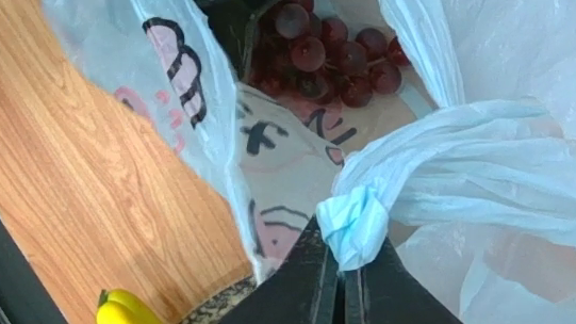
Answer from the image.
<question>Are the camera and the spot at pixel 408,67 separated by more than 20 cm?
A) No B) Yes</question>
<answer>B</answer>
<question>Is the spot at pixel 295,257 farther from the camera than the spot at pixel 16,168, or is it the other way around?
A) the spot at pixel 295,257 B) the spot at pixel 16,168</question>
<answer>B</answer>
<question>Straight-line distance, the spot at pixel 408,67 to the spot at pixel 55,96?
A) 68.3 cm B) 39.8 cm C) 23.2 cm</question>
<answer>C</answer>
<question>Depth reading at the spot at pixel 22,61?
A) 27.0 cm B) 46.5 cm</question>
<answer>B</answer>
